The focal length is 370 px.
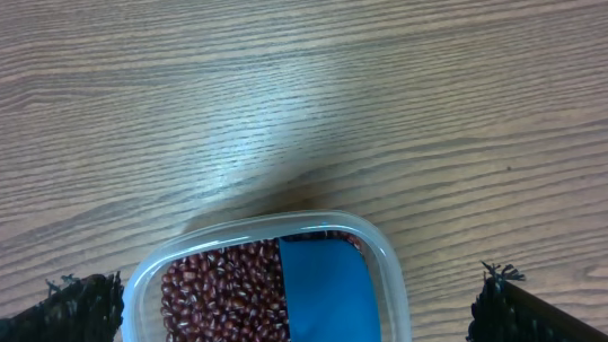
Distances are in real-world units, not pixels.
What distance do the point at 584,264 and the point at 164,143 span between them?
33.9cm

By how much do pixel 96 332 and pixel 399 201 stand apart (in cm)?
23.0

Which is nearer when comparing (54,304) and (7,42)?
(54,304)

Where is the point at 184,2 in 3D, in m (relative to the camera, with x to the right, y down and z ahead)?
(-0.088, -0.124, 0.264)

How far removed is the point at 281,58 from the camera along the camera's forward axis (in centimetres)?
26.9

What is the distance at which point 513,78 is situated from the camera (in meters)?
0.279

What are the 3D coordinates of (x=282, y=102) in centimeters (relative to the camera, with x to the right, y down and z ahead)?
(-1.6, -5.1, 27.1)

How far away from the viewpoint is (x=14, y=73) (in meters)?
0.260

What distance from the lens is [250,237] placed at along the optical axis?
0.673ft

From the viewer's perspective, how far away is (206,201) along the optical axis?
0.892 feet

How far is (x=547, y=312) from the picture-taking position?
0.241ft

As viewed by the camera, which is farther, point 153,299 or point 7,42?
point 7,42

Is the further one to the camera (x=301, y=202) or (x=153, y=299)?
(x=301, y=202)

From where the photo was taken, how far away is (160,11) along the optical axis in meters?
0.263

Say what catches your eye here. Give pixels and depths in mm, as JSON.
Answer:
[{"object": "bean tub", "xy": [139, 285], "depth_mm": 201}]

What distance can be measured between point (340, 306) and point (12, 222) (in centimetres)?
24.6

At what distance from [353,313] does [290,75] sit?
169 mm

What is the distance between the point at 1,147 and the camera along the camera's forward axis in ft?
0.862
